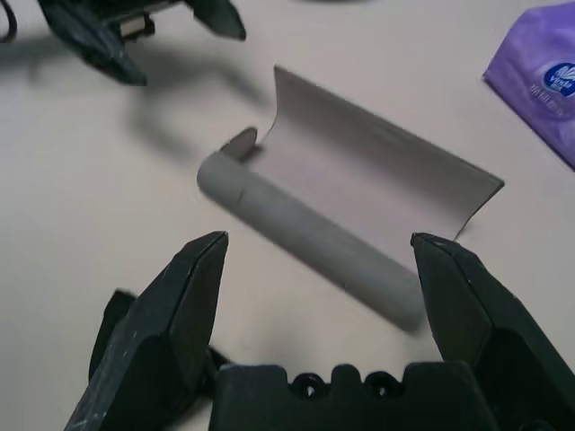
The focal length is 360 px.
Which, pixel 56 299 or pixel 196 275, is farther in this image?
pixel 56 299

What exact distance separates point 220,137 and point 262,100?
0.173 feet

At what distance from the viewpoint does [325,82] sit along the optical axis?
30.1 cm

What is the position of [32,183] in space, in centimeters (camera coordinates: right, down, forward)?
(-16.6, -2.1, 23.0)

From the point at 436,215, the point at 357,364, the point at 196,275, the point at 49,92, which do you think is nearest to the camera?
the point at 196,275

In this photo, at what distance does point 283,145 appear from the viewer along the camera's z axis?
0.257 m

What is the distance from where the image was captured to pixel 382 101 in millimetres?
292

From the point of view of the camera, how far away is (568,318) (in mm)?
200

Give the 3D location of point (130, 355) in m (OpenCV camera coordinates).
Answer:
(-0.030, 0.028, 0.070)

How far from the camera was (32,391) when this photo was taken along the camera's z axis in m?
0.167

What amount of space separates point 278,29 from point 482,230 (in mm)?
258

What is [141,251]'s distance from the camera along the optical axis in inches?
8.25

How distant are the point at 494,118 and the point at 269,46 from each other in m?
0.205

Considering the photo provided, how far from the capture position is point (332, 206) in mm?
235

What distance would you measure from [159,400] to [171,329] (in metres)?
0.016

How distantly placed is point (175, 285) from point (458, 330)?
0.073 metres

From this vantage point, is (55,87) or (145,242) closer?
(145,242)

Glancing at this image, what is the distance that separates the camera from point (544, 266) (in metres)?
0.217

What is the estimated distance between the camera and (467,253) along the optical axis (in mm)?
100

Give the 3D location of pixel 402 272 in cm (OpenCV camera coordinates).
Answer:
(6.2, 3.0, 18.3)

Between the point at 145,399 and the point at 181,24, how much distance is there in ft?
1.153

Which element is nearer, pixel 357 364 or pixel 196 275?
pixel 196 275

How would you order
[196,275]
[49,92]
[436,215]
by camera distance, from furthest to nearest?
[49,92] → [436,215] → [196,275]
